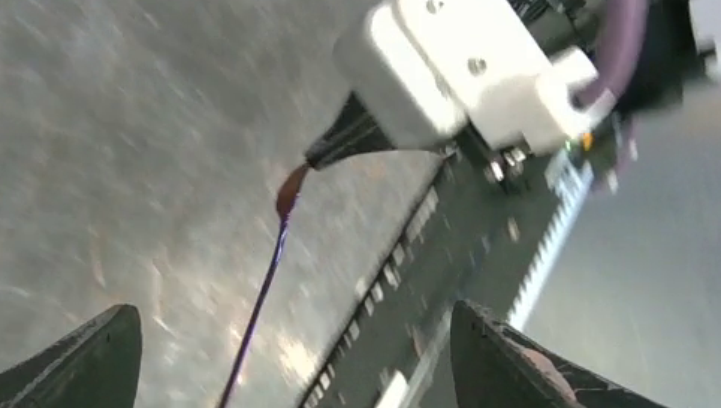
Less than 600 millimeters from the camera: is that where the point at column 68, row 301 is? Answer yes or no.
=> Yes
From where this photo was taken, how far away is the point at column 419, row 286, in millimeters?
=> 487
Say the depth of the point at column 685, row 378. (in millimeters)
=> 630
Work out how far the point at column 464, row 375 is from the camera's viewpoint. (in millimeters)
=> 135
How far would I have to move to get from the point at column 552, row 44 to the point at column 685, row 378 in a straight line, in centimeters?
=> 49.5
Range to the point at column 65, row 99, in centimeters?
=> 37.2
